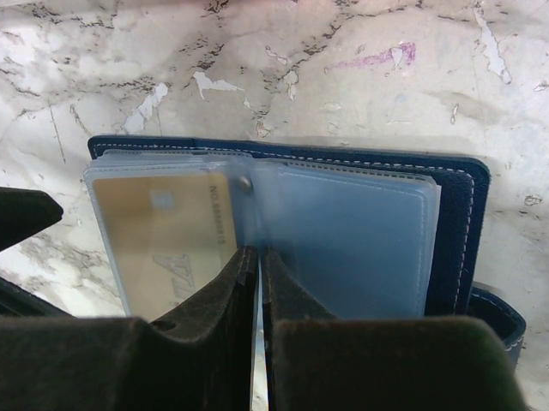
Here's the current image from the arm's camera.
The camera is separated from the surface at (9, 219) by 13 centimeters.
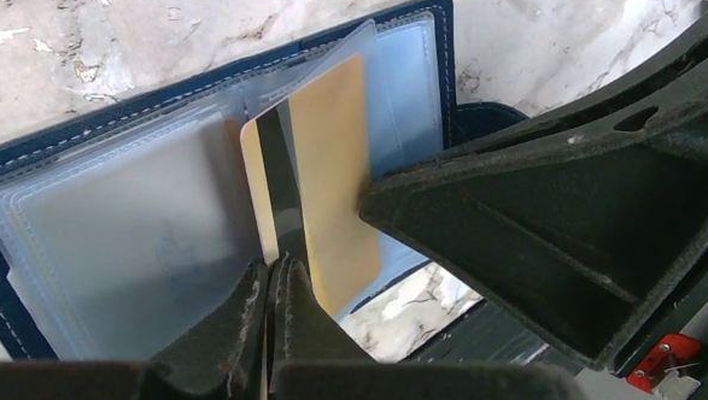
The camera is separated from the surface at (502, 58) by 21 centimeters.
